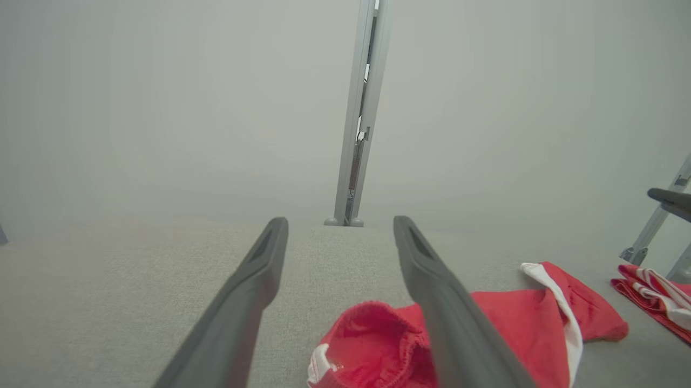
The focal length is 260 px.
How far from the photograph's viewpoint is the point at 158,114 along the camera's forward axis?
22.97 inches

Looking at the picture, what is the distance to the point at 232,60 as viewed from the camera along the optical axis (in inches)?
21.75

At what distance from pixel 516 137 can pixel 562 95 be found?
14.4 centimetres

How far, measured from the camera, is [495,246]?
0.45 m

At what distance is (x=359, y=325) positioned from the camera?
225 millimetres

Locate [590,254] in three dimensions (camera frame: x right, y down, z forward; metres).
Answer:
(0.456, 0.092, 0.477)

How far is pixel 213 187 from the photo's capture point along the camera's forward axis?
668 millimetres

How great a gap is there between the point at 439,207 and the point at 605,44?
550 mm

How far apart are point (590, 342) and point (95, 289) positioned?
1.663ft

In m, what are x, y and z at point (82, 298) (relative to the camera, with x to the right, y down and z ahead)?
(-0.251, 0.090, 0.241)

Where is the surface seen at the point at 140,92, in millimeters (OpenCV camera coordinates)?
(-445, -245, 562)

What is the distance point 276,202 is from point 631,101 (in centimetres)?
96.8

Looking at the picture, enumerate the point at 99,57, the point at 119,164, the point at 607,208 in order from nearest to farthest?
the point at 99,57 < the point at 119,164 < the point at 607,208

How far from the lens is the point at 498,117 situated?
0.66 meters

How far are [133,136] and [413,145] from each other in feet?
2.19

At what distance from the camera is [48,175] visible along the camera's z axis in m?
0.62

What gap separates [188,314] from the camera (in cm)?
23.7

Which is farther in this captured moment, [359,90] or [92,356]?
[359,90]

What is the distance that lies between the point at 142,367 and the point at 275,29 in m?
0.59

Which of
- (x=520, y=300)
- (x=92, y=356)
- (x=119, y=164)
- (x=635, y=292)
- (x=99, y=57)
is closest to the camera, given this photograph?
(x=92, y=356)

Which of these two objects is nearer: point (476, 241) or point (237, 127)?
point (476, 241)

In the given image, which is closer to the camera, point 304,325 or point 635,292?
point 304,325

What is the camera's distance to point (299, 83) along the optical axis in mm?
583
